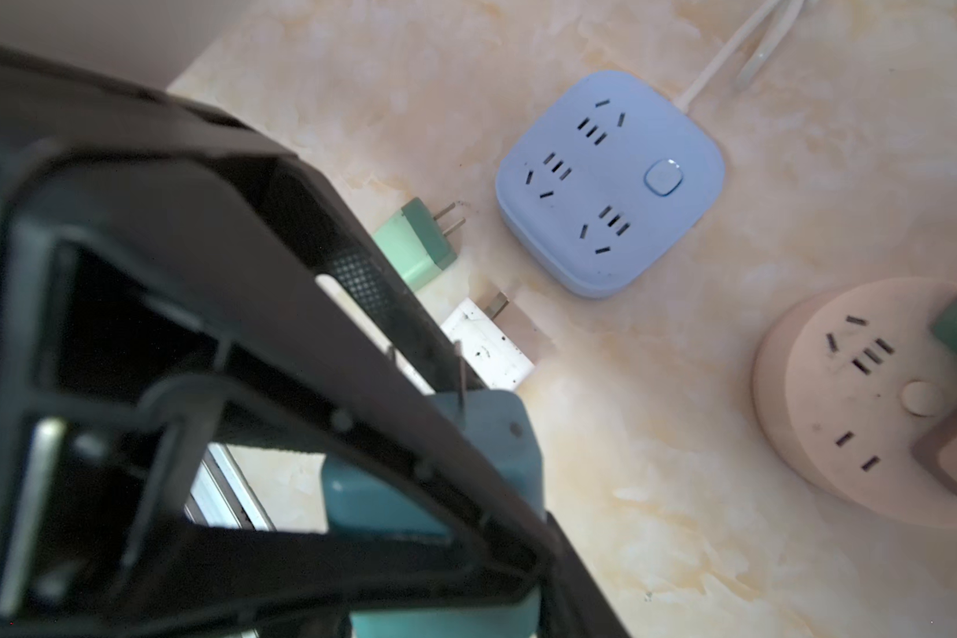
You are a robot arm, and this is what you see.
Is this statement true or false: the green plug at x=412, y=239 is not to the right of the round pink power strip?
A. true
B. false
A
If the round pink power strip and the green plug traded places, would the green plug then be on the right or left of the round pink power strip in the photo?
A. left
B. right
B
